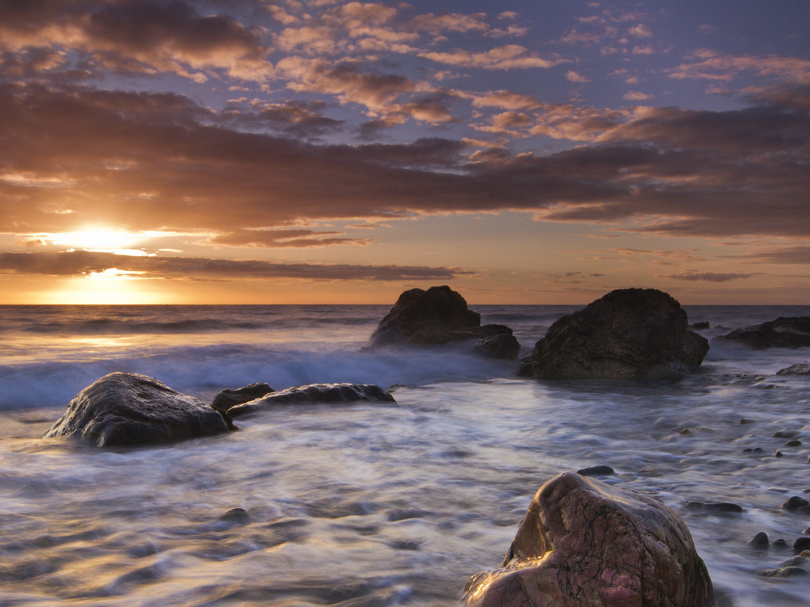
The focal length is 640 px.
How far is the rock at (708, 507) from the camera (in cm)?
399.2
